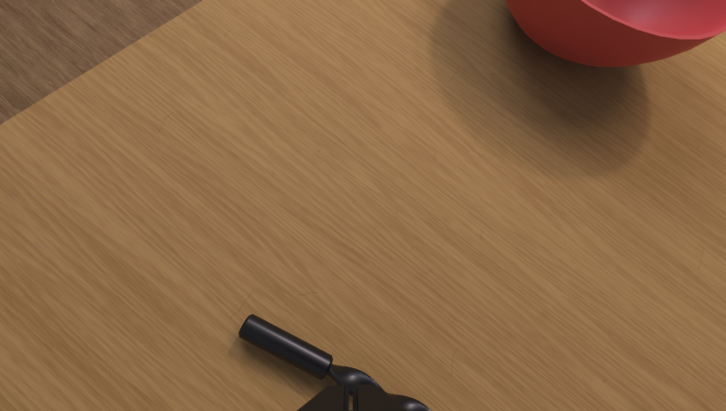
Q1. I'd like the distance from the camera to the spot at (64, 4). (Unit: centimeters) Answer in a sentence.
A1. Looking through the camera, the spot at (64, 4) is about 123 cm away.

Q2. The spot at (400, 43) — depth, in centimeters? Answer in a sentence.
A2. Measured from the camera, the spot at (400, 43) is 29 cm away.

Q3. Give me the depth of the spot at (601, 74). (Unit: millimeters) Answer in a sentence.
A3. The camera is separated from the spot at (601, 74) by 319 mm.

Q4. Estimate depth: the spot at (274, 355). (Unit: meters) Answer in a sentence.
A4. The spot at (274, 355) lies at roughly 0.19 m from the camera.

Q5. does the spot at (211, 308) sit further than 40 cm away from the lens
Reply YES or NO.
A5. NO

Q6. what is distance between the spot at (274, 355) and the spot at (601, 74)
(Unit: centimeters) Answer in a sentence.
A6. The distance separating the spot at (274, 355) and the spot at (601, 74) is roughly 33 cm.

